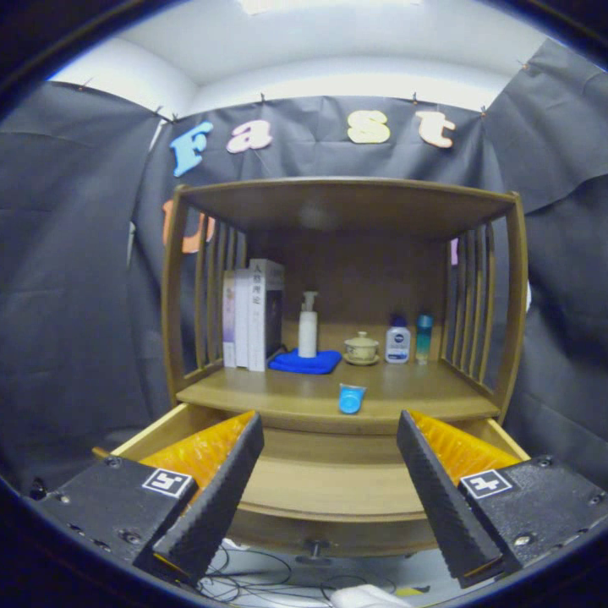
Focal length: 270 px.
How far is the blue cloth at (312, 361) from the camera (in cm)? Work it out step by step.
Real size ≈ 15.0 cm
Opposite edges: (271, 361), (337, 362)
Size in pixels = √((337 - 271)² + (362 - 361)²) = 66 px
Depth = focal length × real size / size in pixels = 270 × 15.0 / 66 = 61.4 cm
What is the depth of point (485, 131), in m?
0.922
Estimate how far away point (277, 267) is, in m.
0.629
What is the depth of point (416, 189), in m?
0.356
